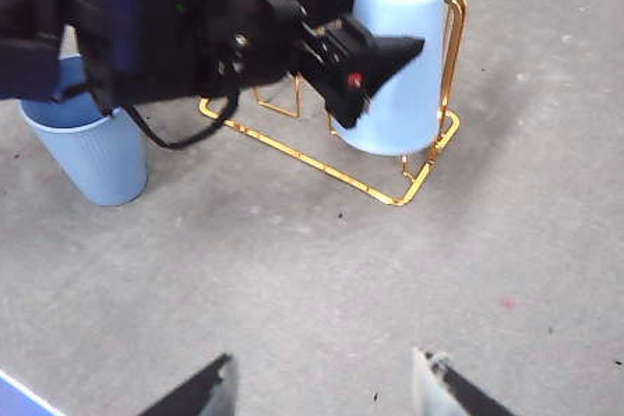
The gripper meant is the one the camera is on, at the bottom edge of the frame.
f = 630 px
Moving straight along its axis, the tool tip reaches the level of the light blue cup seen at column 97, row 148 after 363 mm.
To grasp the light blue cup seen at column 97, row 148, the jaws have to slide left.
